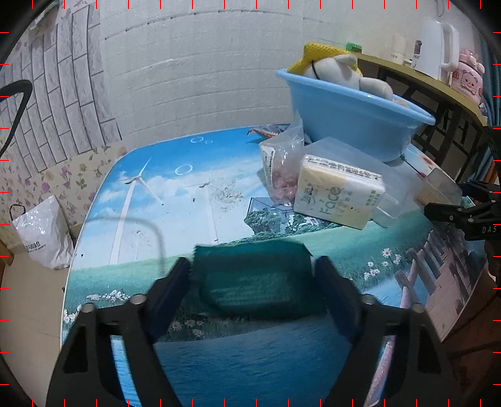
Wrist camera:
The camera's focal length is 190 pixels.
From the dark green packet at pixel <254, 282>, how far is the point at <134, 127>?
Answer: about 688 mm
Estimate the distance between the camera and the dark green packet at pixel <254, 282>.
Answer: about 107 mm
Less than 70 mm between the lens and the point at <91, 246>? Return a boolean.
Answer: false
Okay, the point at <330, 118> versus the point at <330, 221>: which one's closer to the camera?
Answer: the point at <330, 221>
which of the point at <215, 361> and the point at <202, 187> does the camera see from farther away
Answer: the point at <202, 187>
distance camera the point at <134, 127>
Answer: about 543 mm
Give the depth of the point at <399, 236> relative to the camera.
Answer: about 133 mm
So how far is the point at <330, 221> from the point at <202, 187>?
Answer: about 122 mm
